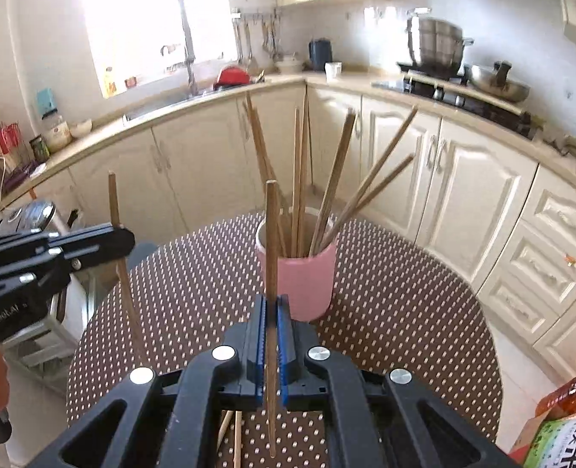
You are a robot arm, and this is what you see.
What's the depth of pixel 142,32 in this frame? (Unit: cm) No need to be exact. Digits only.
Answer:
102
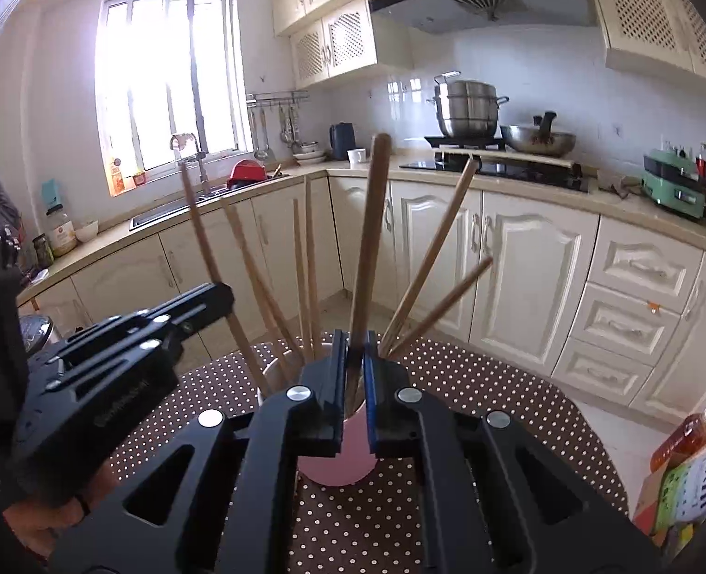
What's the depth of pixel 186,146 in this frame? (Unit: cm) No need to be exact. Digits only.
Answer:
121
